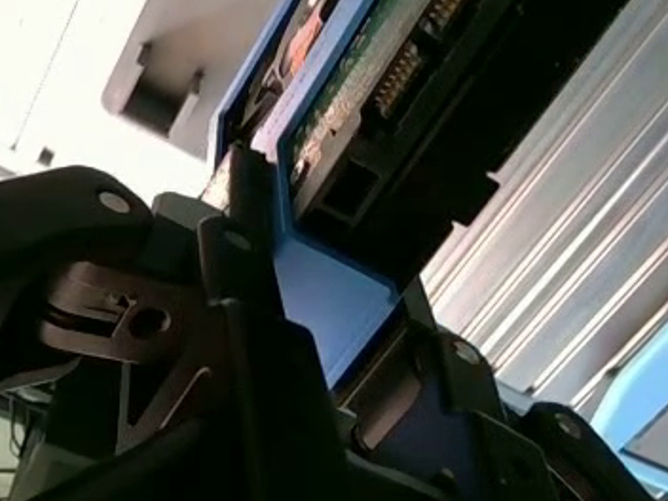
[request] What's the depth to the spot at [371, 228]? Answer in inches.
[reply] 5.1
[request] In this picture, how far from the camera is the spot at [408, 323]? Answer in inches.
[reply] 5.3
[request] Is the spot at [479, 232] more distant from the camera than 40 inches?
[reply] no
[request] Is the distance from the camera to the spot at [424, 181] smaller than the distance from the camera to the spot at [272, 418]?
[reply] no
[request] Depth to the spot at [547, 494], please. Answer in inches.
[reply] 3.7
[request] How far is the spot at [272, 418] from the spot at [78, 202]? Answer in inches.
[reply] 1.7
